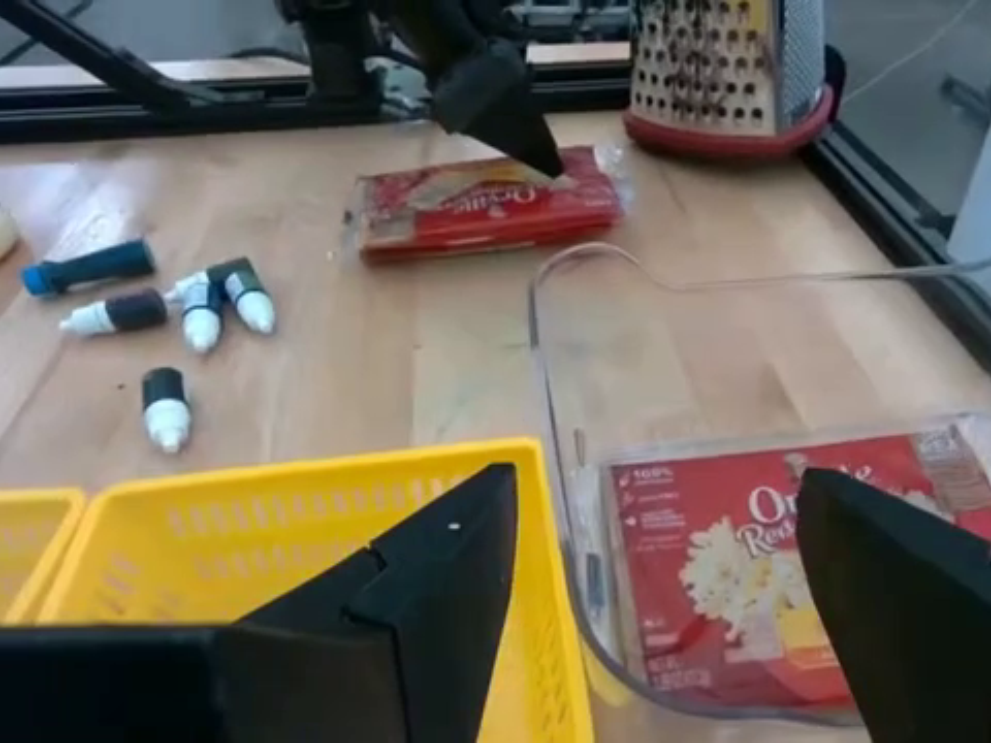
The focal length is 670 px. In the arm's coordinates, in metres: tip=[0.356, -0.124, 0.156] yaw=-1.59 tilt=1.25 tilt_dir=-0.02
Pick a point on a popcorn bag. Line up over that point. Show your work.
Popcorn bag: at (725, 640)
Where the gripper would land: below the picture
Offset right in the picture ≈ 0.037 m
Offset up in the picture ≈ 0.046 m
Picture right, in the arm's axes = (cos(yaw), sin(yaw)) = (cos(-1.59), sin(-1.59)) = (-0.019, -1.000)
Picture up, in the arm's axes = (-sin(yaw), cos(yaw)) = (1.000, -0.019)
Move = offset right × picture right + offset up × picture up = 0.037 × (-0.019, -1.000) + 0.046 × (1.000, -0.019) = (0.045, -0.038) m
New position = tip + move = (0.356, -0.124) + (0.045, -0.038) = (0.401, -0.162) m
Distance to move = √(0.045² + (-0.038)²) = 0.059 m
Lined up already (within 0.02 m)? 0.059 ≥ 0.02, so no
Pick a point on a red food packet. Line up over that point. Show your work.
Red food packet: at (465, 207)
Where the gripper would land: below the picture
Offset right in the picture ≈ -0.089 m
Offset up in the picture ≈ 0.316 m
Picture right, in the arm's axes = (cos(yaw), sin(yaw)) = (cos(-1.59), sin(-1.59)) = (-0.019, -1.000)
Picture up, in the arm's axes = (-sin(yaw), cos(yaw)) = (1.000, -0.019)
Move = offset right × picture right + offset up × picture up = -0.089 × (-0.019, -1.000) + 0.316 × (1.000, -0.019) = (0.318, 0.083) m
New position = tip + move = (0.356, -0.124) + (0.318, 0.083) = (0.674, -0.041) m
Distance to move = √(0.318² + 0.083²) = 0.329 m
Lined up already (within 0.02 m)? 0.329 ≥ 0.02, so no
